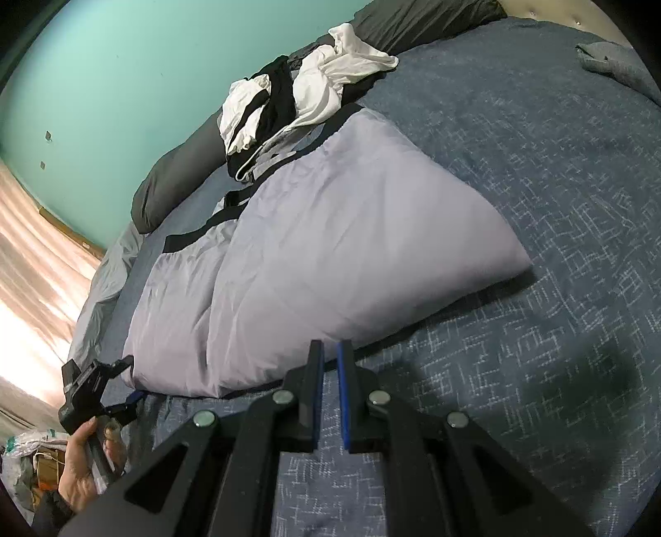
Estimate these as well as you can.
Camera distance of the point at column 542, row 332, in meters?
About 0.100 meters.
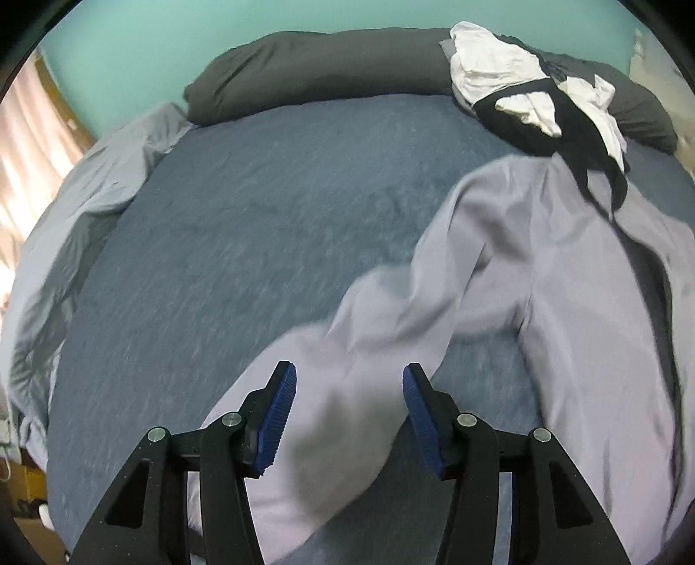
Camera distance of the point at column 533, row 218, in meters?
About 0.242 meters.
